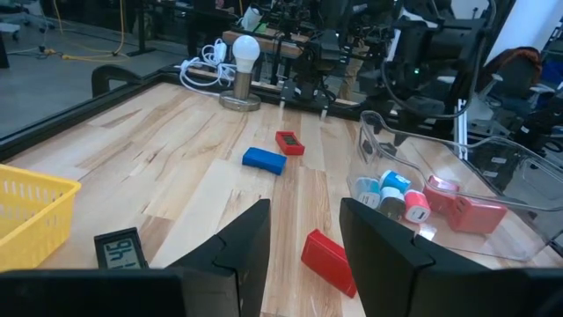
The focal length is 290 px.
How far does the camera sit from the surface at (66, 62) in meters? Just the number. 3.520
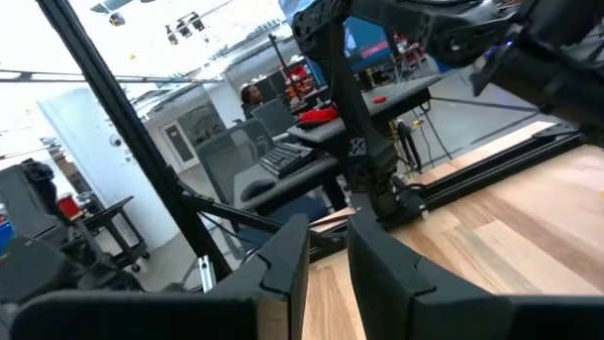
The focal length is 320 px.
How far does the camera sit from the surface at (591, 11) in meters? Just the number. 0.281
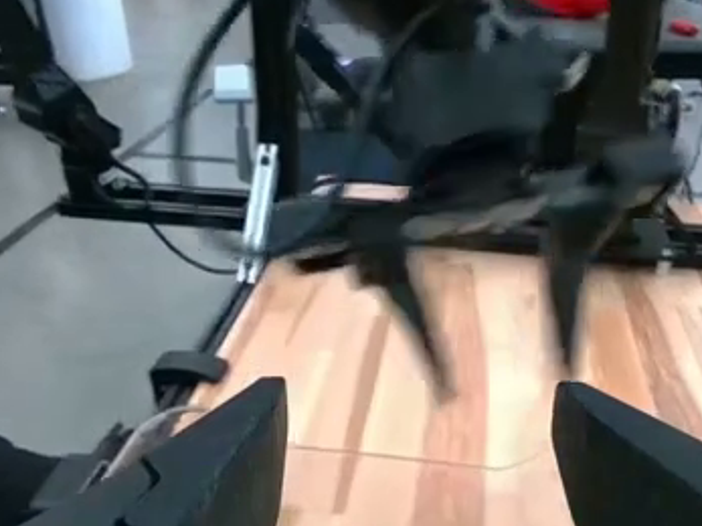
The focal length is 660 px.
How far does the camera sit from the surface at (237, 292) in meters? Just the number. 0.663
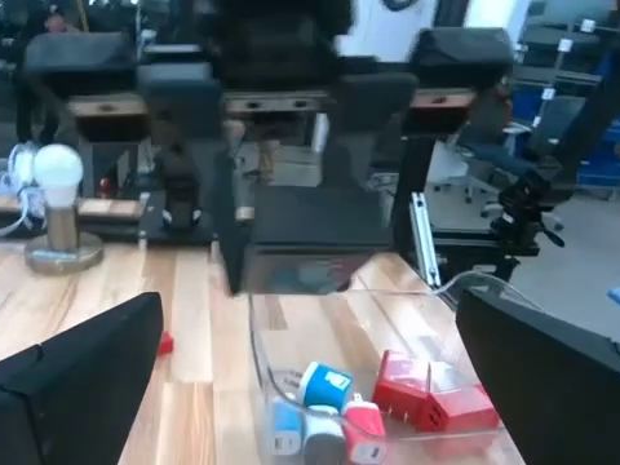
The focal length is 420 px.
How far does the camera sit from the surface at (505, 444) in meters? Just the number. 0.366
